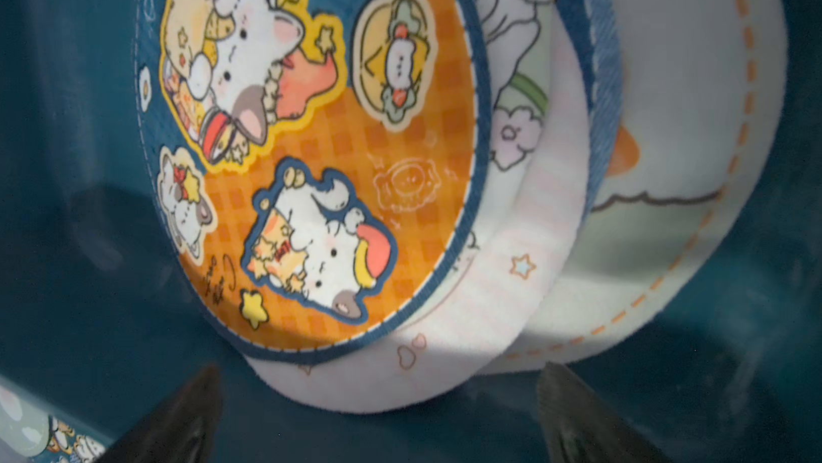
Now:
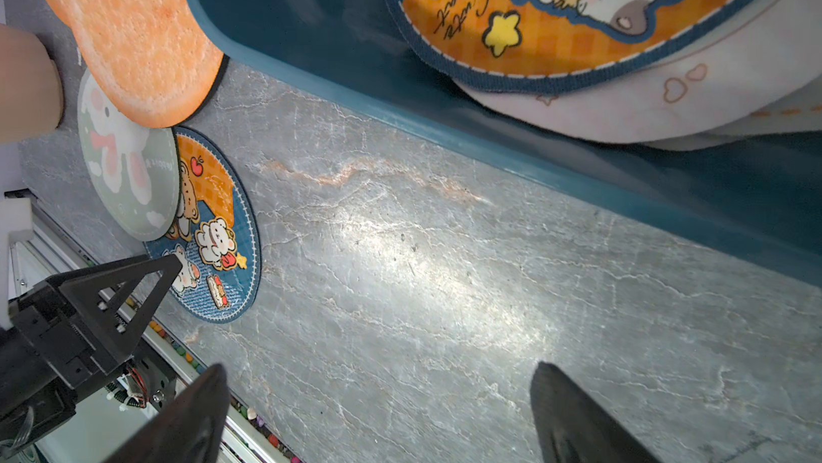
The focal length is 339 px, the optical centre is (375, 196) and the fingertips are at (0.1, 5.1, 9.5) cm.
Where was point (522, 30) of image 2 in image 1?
[267, 309]
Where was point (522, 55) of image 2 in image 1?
[273, 331]
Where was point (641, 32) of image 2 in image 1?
[358, 316]
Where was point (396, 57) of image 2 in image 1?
[188, 305]
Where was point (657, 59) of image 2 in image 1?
[380, 336]
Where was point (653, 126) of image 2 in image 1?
[398, 393]
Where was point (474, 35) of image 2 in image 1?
[233, 306]
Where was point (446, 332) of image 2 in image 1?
out of view
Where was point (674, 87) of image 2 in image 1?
[405, 354]
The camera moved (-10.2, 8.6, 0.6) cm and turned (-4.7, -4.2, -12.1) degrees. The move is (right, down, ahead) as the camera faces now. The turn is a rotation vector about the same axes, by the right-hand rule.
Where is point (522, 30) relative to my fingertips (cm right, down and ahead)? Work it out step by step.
Same point in image 1: (267, 309)
Lens distortion: small
Corrected for the turn = (267, 309) rotated by (4.7, 4.2, 12.1) degrees = (278, 256)
Parallax in x = 278 − 522 = -244 px
Pixels from centre = 278 − 375 = -97 px
Depth = (focal length × move right − pixels from centre × move ahead) ÷ parallax = (339 × (-10.2) − (-97) × 0.6) ÷ (-244) = (-3457.8 − (-58.2)) ÷ (-244) = -3399.6 ÷ (-244) = 13.9 cm
Right of the camera ≈ 6.0 cm
Down from the camera ≈ -6.3 cm
From the fingertips = (right, down, depth) − fingertips = (6.0, -6.3, 13.9) − (0.1, 5.1, 9.5) = (5.9, -11.4, 4.4) cm
Is that point where the fingertips would close? no
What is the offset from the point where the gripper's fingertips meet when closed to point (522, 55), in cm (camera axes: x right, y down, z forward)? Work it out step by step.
Same point in image 1: (273, 331)
Lens distortion: small
Corrected for the turn = (273, 331) rotated by (4.7, 4.2, 12.1) degrees = (280, 277)
Parallax in x = 280 − 522 = -242 px
Pixels from centre = 280 − 375 = -95 px
Depth = (focal length × move right − pixels from centre × move ahead) ÷ parallax = (339 × (-10.2) − (-95) × 0.6) ÷ (-242) = (-3457.8 − (-57)) ÷ (-242) = -3400.8 ÷ (-242) = 14.1 cm
Right of the camera ≈ 6.1 cm
Down from the camera ≈ -5.4 cm
From the fingertips = (right, down, depth) − fingertips = (6.1, -5.4, 14.1) − (0.1, 5.1, 9.5) = (6.0, -10.5, 4.6) cm
Is that point where the fingertips would close? no
